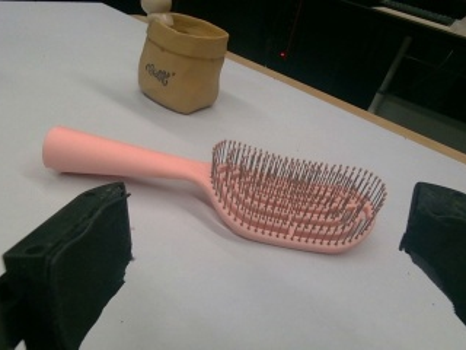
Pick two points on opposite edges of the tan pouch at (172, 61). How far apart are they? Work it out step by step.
True size ≈ 7.8 cm
Opposite edges: (141, 53), (219, 73)
Size in the image = √((219 − 141)² + (73 − 53)²) = 81 px
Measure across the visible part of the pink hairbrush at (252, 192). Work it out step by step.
True size ≈ 21.7 cm
Opposite edges: (43, 147), (373, 219)
Size in the image = √((373 − 43)² + (219 − 147)²) = 338 px
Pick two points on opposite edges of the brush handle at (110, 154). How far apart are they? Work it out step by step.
True size ≈ 10.4 cm
Opposite edges: (42, 147), (209, 164)
Size in the image = √((209 − 42)² + (164 − 147)²) = 168 px
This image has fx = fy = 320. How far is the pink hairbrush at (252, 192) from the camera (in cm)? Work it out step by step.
Distance = focal length × true size ÷ size in the image = 320 × 21.7 ÷ 338 = 20.5 cm
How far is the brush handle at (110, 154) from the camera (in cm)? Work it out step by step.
Distance = focal length × true size ÷ size in the image = 320 × 10.4 ÷ 168 = 19.8 cm
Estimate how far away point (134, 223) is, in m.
0.19
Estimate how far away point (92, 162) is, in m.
0.20
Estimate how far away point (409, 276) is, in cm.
20.5
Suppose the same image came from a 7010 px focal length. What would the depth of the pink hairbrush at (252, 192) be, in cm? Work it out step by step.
Distance = focal length × true size ÷ size in the image = 7010 × 21.7 ÷ 338 = 450.1 cm
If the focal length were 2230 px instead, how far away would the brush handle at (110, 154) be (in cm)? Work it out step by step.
Distance = focal length × true size ÷ size in the image = 2230 × 10.4 ÷ 168 = 138.0 cm
